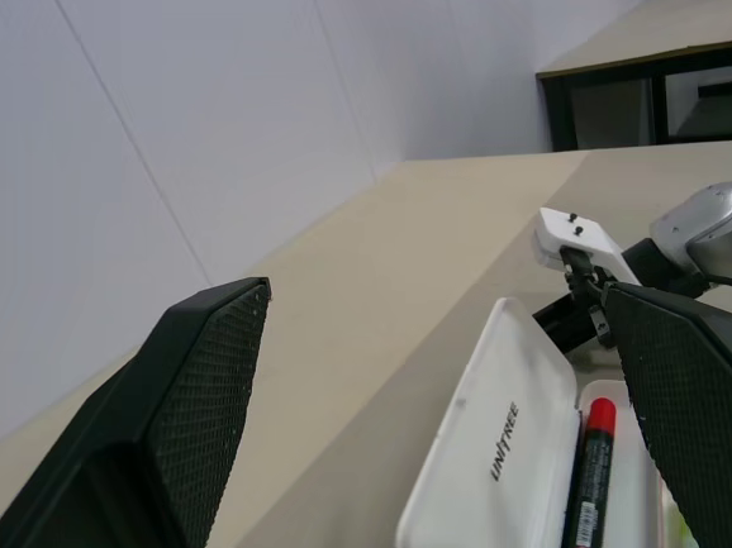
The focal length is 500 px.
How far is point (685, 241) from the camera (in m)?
0.335
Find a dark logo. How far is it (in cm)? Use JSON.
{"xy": [502, 447], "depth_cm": 26.5}
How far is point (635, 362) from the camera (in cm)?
9.3
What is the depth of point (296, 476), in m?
0.371
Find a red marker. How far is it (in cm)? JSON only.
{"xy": [586, 510], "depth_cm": 26.9}
